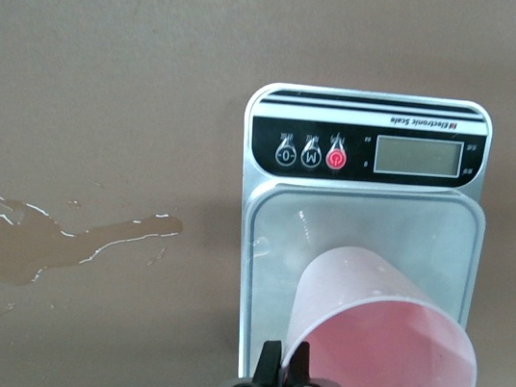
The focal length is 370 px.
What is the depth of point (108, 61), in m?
0.21
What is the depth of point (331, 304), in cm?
14.1
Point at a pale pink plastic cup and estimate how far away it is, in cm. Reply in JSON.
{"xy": [379, 337], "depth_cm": 21.3}
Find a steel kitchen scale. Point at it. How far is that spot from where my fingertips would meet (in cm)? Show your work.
Where the fingertips would meet: pixel (285, 364), depth ≈ 16.4 cm
Steel kitchen scale: pixel (377, 171), depth ≈ 22.3 cm
Forward = object depth − fingertip depth = 22.3 − 16.4 = 5.9 cm
Right of the fingertips ≈ 5.1 cm
Down from the fingertips ≈ -9.3 cm
Total distance = √(forward² + right² + down²) = √(5.9² + 5.1² + (-9.3)²) = 12.1 cm
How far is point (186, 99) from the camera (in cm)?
21.7
